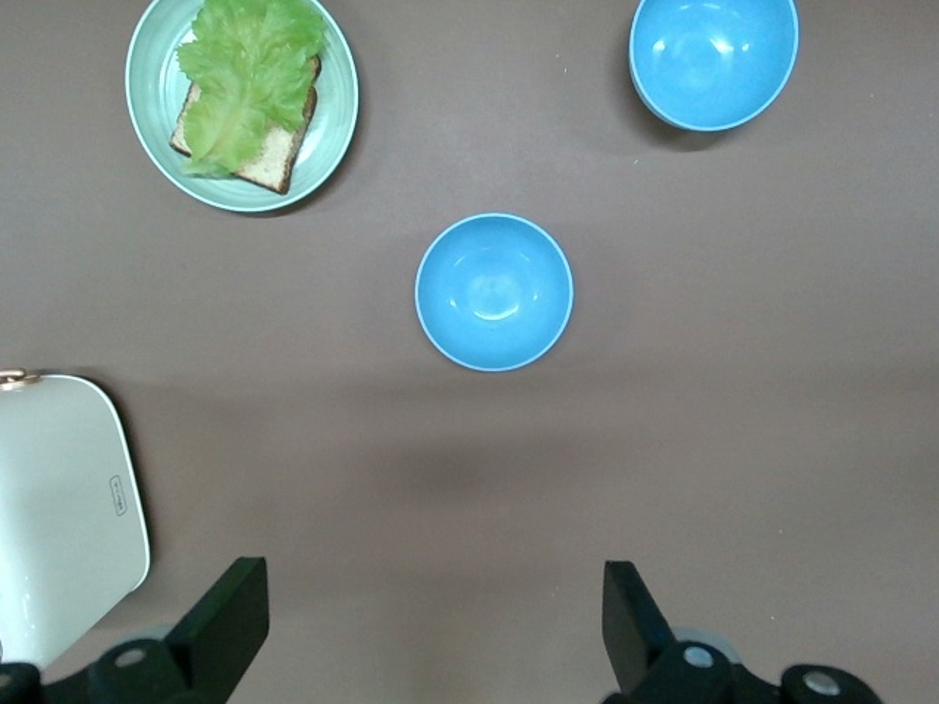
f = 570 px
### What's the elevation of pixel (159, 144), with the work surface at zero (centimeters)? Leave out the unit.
1.6

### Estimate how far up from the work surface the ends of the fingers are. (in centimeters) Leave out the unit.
38.8

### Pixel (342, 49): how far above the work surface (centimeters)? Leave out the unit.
1.6

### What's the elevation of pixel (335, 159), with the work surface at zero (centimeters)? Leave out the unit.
2.1

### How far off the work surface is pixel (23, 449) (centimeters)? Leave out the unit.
12.8

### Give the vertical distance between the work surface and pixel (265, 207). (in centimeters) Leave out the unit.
1.8

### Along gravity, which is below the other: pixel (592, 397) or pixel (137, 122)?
pixel (592, 397)

